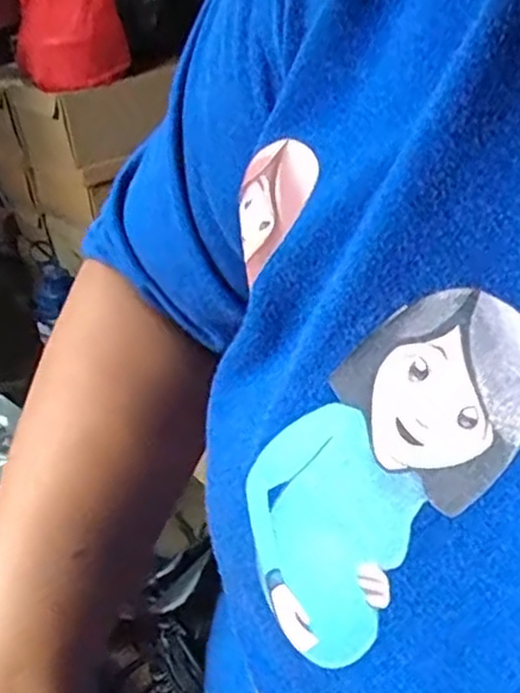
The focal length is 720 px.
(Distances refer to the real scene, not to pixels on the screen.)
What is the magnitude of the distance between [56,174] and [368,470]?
1023 mm

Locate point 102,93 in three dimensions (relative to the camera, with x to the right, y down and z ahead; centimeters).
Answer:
(-21.8, -34.9, 100.8)

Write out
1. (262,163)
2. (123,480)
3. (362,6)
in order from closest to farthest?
1. (362,6)
2. (262,163)
3. (123,480)

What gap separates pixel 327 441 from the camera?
17.0 centimetres

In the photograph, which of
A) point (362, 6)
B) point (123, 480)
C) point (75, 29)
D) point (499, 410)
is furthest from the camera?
point (75, 29)

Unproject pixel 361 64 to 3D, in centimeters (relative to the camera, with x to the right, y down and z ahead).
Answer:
(2.6, -7.3, 19.2)

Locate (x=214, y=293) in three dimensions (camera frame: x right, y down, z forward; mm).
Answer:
(-18, -21, 285)

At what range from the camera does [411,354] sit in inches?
6.47

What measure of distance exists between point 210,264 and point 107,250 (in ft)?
0.20

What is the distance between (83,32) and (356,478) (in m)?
0.96

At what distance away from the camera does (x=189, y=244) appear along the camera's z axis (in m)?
0.28

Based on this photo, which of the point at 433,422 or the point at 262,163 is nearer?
the point at 433,422

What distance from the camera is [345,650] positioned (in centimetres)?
15.9

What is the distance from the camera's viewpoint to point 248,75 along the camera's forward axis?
0.23m

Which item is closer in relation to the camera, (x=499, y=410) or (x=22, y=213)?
(x=499, y=410)

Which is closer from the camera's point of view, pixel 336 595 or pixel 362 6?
pixel 336 595

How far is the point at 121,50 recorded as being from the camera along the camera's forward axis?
102.4cm

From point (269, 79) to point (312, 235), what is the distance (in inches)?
2.39

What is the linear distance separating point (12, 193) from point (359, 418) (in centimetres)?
122.5

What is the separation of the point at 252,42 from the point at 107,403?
5.59 inches

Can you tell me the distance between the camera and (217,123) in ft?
0.82

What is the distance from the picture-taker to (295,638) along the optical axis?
0.17 meters

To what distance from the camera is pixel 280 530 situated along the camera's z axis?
175 mm
